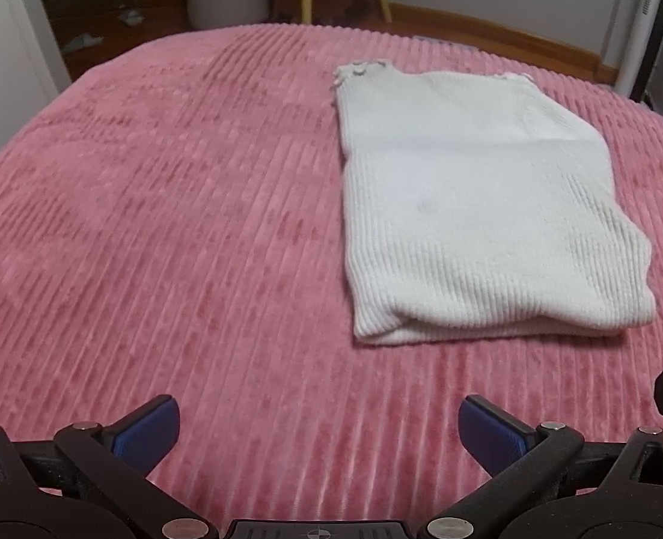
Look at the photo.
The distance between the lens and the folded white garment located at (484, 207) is 0.271 meters.
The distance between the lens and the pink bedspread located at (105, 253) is 0.318 meters.
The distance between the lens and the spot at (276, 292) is 0.292 meters.
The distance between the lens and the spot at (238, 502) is 0.213 meters.
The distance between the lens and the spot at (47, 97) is 1.105 meters.
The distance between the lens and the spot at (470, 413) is 0.133 meters.
